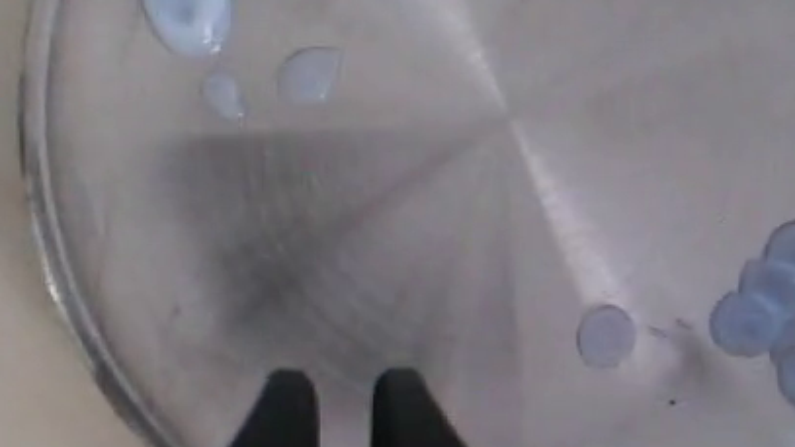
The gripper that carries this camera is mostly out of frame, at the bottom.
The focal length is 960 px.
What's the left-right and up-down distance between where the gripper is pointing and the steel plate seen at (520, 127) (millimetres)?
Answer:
right: 37, then up: 9
